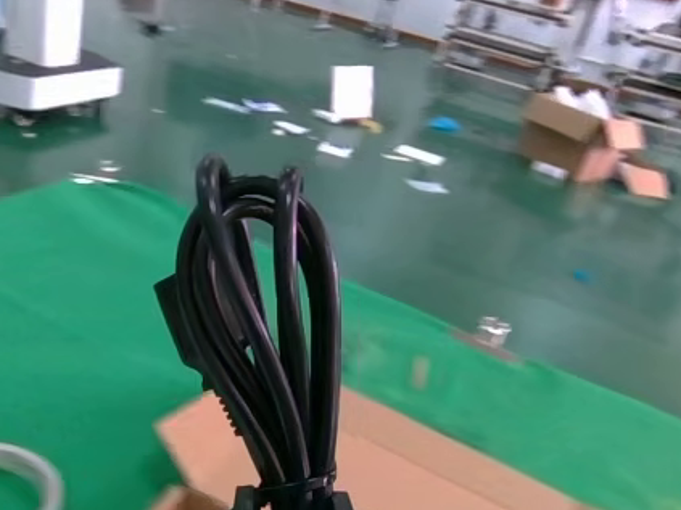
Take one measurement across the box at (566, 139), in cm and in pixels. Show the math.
Physical size ≈ 60.5 cm
Endpoints: (525, 126), (620, 156)
Size in pixels = sqrt((620 - 525)^2 + (156 - 126)^2) = 100 px
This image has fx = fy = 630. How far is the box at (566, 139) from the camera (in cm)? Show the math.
Distance from the camera = focal length * physical size / size in pixels = 630 * 60.5 / 100 = 381.1 cm
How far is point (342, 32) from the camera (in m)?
6.735
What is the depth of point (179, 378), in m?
0.536
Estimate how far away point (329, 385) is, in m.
0.144
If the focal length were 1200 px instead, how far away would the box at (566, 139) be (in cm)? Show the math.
Distance from the camera = focal length * physical size / size in pixels = 1200 * 60.5 / 100 = 726.0 cm
